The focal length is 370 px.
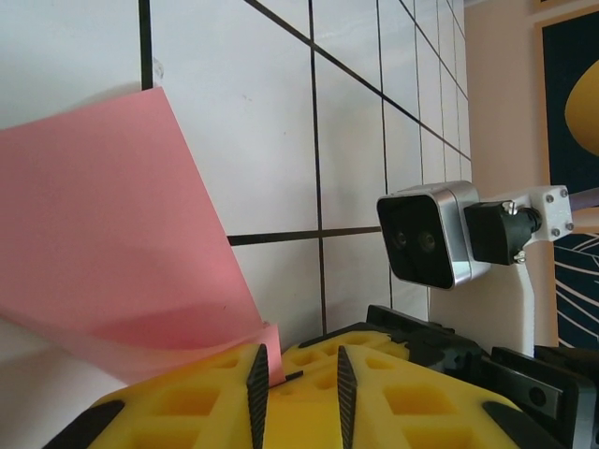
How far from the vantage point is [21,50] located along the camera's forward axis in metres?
0.09

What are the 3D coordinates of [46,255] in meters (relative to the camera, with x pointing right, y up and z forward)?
(-0.060, -0.007, 0.088)

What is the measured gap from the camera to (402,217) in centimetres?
16.4

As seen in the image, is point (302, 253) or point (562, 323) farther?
point (562, 323)

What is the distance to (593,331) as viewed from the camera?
583mm

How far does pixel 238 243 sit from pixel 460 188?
0.299 ft

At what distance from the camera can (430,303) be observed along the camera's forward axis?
0.594 feet

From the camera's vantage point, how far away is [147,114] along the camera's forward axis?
0.367ft

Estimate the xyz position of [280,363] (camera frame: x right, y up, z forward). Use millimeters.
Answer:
(-6, -51, 137)

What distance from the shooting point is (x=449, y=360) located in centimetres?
13.3

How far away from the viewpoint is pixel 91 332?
0.315 feet

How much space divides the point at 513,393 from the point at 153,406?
127 mm

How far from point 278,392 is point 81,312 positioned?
67 millimetres

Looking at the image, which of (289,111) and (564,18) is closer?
(289,111)

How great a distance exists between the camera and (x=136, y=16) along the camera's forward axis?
110 mm

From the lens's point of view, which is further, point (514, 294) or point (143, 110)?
point (514, 294)

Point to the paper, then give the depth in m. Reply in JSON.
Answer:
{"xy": [122, 224], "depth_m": 0.104}

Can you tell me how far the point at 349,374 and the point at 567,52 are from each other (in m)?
0.74
